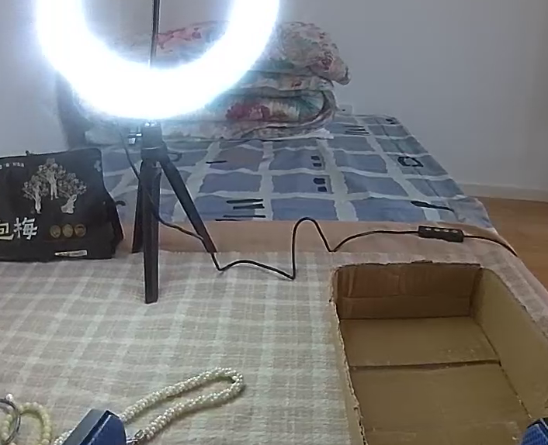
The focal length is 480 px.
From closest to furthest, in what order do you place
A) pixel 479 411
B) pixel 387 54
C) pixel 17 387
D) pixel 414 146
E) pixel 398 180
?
pixel 479 411, pixel 17 387, pixel 398 180, pixel 414 146, pixel 387 54

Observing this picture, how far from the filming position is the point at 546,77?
1.619m

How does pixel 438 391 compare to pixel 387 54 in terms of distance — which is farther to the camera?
pixel 387 54

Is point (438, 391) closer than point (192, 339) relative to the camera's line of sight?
Yes

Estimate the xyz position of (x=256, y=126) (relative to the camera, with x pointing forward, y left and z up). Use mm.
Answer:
(1293, 50, 262)

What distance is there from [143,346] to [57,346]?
0.097 meters

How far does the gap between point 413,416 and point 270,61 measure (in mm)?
1012

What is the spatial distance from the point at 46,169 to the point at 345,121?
1151 millimetres

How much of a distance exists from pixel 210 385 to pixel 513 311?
289mm

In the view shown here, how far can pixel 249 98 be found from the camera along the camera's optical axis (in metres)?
1.265

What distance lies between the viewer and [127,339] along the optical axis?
462 mm

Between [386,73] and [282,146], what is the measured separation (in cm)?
69.2

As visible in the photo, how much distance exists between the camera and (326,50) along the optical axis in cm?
117.6

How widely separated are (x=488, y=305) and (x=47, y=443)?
1.428 feet

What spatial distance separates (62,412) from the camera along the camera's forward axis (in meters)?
0.363

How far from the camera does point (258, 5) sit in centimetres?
45.0

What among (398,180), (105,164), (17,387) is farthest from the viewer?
(105,164)

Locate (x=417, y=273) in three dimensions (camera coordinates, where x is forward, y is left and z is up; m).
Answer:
(0.471, -0.146, -0.051)

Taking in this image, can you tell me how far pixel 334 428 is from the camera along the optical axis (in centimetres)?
35.2

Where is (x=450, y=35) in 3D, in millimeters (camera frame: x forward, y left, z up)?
(1599, -636, 714)

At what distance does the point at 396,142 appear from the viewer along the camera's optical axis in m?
1.343

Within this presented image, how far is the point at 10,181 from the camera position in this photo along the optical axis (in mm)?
597

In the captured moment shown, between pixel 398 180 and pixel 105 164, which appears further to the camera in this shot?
pixel 105 164
